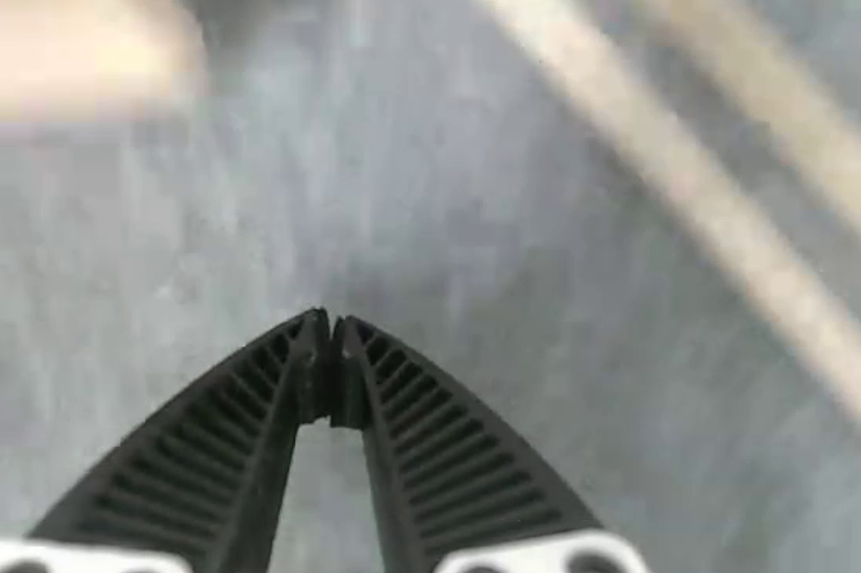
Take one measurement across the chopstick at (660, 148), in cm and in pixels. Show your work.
True span ≈ 1.4 cm
Edge pixels: (635, 172), (686, 126)
Span in the image = sqrt((686 - 635)^2 + (172 - 126)^2) = 69 px
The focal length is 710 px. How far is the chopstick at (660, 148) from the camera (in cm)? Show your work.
Depth = focal length * true span / span in the image = 710 * 1.4 / 69 = 14.4 cm
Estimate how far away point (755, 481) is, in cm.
14.9
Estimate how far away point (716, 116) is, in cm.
15.1
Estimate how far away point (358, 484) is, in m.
0.14
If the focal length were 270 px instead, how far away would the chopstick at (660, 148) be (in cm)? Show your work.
Depth = focal length * true span / span in the image = 270 * 1.4 / 69 = 5.5 cm
